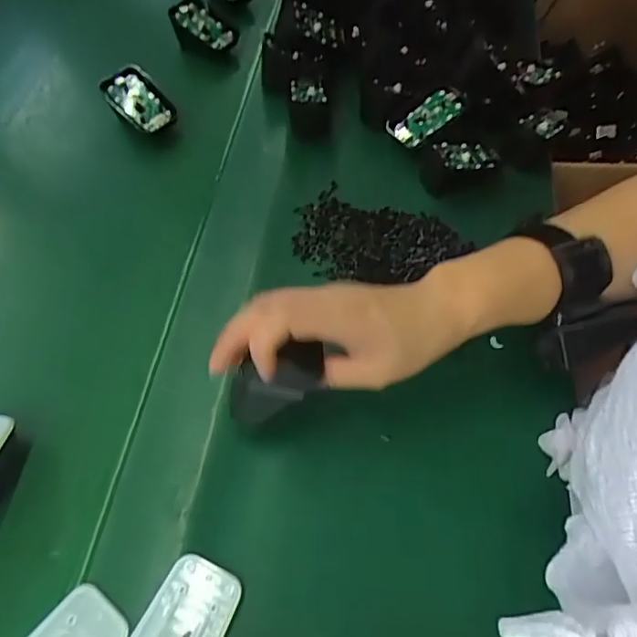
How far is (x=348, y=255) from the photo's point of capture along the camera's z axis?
41.0 cm

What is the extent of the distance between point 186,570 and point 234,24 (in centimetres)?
52.4

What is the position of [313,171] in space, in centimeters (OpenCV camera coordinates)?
(-0.4, -12.9, 44.6)

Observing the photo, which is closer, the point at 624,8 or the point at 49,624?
the point at 49,624

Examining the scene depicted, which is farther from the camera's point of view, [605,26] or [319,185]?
[605,26]

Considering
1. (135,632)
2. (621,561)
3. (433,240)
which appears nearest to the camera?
(621,561)

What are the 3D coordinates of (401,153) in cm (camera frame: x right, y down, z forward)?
(7.2, -14.4, 44.8)

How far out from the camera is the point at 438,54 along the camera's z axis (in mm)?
463

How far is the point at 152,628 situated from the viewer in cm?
27.9

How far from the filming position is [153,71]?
68.86 inches

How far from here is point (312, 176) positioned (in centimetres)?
44.7

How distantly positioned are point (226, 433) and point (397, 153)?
279 mm

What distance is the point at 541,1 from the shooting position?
0.720 metres

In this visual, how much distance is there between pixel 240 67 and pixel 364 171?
20.6 cm

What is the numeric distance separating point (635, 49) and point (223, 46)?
0.672 metres

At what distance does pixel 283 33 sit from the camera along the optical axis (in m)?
0.471

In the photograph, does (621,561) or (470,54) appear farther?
(470,54)

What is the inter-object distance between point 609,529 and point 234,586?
0.197 meters

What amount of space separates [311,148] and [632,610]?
1.275 feet

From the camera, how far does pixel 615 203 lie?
355 mm

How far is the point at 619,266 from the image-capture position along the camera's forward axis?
0.354 m

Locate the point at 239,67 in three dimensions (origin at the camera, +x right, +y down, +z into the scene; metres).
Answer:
(-0.083, -0.265, 0.539)

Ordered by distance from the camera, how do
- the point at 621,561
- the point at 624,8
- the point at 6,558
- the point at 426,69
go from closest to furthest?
the point at 621,561, the point at 6,558, the point at 426,69, the point at 624,8
